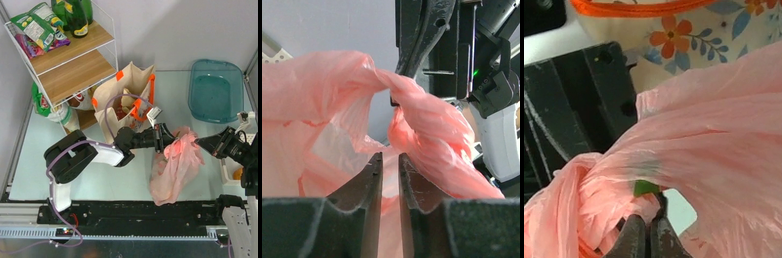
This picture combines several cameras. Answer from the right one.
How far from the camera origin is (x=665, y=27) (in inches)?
15.87

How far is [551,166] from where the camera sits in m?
0.238

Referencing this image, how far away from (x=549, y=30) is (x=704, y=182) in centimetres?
14.6

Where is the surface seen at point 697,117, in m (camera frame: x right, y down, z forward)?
(0.017, -0.004, 0.164)

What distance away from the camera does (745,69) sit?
190mm

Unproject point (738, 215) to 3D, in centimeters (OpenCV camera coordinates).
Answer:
(3.2, 3.2, 15.4)

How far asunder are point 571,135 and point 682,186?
91 millimetres

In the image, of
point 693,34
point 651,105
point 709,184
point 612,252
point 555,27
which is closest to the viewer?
point 612,252

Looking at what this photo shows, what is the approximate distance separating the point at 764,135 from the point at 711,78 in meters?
0.033

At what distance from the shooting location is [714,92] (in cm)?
17.9

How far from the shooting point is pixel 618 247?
0.339ft

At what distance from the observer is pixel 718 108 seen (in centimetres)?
17.0

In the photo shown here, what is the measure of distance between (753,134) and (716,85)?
0.027 meters

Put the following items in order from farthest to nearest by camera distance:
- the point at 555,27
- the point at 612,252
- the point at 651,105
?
the point at 555,27 > the point at 651,105 > the point at 612,252

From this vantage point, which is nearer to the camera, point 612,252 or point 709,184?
point 612,252

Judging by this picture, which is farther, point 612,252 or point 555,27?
point 555,27

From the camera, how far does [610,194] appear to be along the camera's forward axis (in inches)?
6.08

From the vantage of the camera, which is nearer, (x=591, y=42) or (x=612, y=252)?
(x=612, y=252)

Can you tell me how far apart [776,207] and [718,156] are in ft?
0.095

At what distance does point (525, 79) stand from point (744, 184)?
0.450ft

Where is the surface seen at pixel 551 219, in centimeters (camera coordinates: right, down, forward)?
(-4.0, 3.6, 16.2)

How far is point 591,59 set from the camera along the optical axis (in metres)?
0.246

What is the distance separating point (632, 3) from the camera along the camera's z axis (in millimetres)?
391
